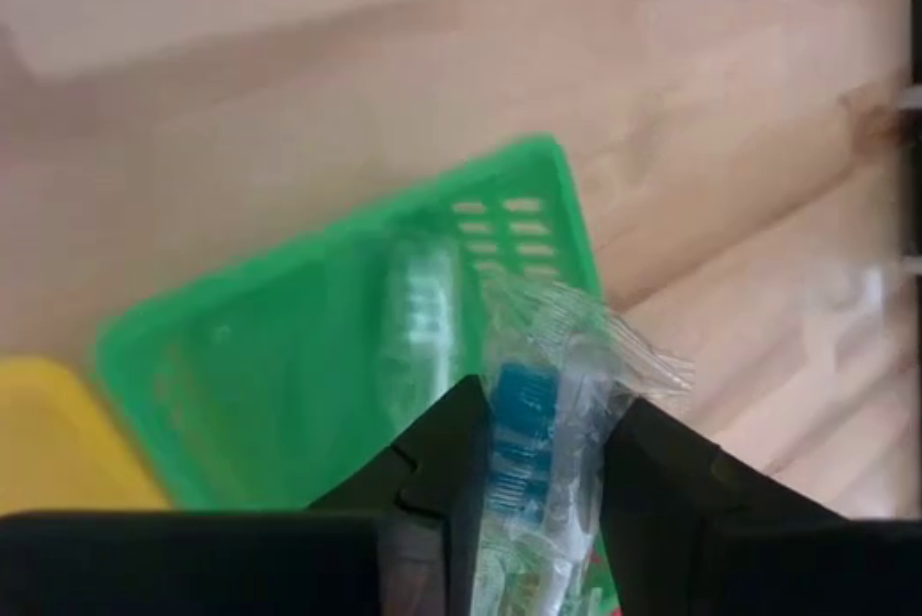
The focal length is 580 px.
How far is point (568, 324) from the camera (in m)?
0.104
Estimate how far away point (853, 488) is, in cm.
39.3
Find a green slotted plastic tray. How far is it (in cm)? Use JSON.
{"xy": [282, 393], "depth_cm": 17.7}
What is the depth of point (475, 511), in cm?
8.2
